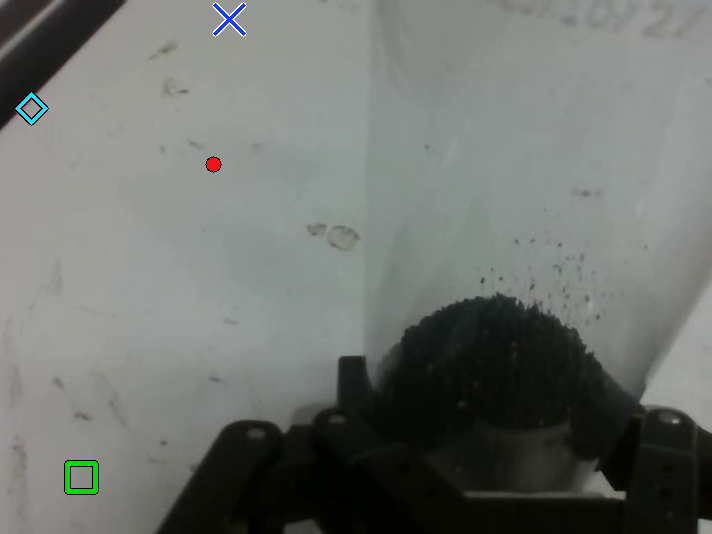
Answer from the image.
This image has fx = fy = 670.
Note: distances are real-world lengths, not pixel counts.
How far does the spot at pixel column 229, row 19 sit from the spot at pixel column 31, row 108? 11.8 cm.
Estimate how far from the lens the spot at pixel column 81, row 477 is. 18.8 cm.
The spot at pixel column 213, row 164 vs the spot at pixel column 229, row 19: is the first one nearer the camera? Yep.
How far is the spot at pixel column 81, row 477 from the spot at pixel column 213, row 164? 14.1 cm.
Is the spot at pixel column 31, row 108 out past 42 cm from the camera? Nope.
